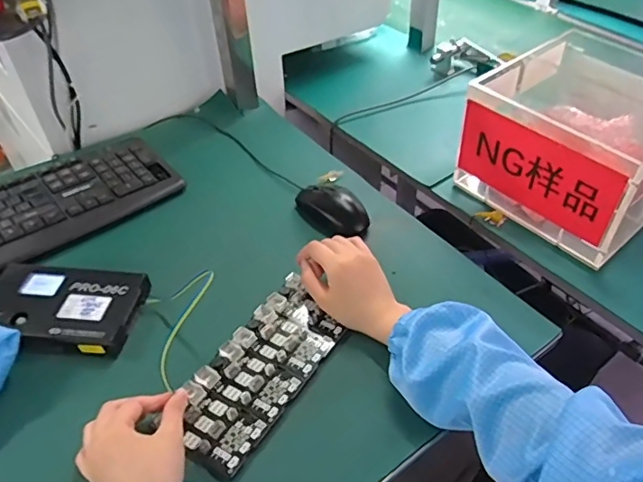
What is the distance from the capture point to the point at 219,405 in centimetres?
50.6

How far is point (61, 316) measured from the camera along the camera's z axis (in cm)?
56.8

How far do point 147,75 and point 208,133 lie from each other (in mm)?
141

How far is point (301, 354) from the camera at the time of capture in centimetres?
54.2

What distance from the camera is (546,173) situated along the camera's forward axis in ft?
2.102

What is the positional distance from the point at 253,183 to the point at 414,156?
30.5 centimetres

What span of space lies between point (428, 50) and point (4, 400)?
943 mm

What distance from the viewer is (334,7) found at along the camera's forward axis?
0.975 meters

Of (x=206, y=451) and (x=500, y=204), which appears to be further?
(x=500, y=204)

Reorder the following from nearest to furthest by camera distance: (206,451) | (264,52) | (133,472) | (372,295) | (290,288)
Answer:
(133,472) < (206,451) < (372,295) < (290,288) < (264,52)

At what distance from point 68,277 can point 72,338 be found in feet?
0.285

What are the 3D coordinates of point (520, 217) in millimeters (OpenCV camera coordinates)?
(281, -32, 709)

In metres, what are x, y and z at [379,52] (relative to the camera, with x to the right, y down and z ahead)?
(0.126, -0.388, 1.109)

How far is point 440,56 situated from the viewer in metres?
1.006

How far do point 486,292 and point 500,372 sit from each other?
0.198m

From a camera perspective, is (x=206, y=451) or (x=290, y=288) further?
(x=290, y=288)

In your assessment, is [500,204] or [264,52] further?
[264,52]

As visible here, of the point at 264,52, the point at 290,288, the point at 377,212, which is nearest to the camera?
the point at 290,288

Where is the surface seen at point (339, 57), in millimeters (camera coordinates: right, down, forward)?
(43, -369, 1091)

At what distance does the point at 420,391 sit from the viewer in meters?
0.464

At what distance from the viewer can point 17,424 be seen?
52.3 cm

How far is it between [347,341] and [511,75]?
0.463m

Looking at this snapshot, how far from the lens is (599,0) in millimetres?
1214
